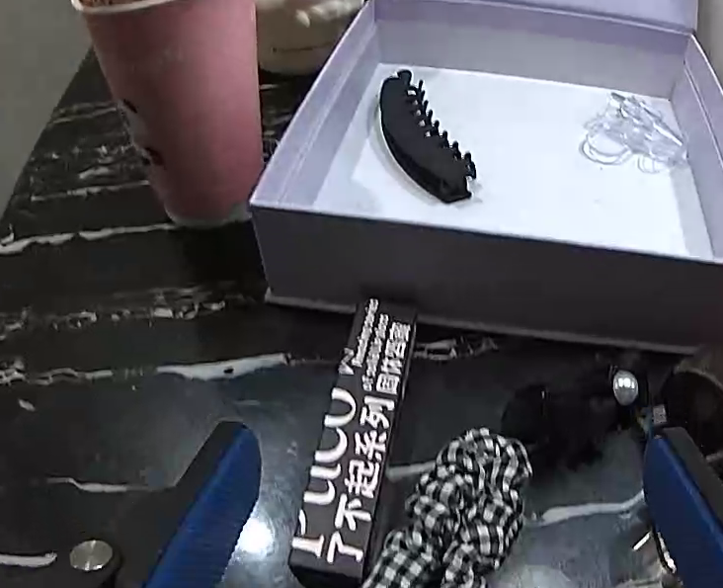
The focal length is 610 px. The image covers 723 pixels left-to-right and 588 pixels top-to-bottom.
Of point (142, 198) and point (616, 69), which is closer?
point (142, 198)

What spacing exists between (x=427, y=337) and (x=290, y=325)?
0.201ft

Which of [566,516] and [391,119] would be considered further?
[391,119]

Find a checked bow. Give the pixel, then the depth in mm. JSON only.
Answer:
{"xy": [449, 540], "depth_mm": 184}

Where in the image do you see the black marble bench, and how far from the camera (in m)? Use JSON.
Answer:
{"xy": [152, 371], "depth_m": 0.260}

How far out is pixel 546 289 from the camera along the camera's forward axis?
0.236m

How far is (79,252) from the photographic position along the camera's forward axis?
31.3cm

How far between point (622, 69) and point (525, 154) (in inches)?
4.49

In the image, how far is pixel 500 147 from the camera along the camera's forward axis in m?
0.341

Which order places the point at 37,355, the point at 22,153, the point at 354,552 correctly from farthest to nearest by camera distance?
1. the point at 22,153
2. the point at 37,355
3. the point at 354,552

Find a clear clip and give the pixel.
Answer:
[631,134]

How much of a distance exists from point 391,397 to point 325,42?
0.847ft

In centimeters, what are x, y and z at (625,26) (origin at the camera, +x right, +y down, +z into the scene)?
(17.0, -17.7, 34.4)

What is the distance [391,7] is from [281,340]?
0.246m

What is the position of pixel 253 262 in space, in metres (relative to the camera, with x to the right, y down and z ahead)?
(-0.054, -0.015, 0.299)

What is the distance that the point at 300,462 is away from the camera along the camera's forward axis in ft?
0.753

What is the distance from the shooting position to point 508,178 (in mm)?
324

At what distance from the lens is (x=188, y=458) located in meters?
0.233

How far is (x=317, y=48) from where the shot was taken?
38.0 cm

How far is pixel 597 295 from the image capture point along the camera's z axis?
0.765ft
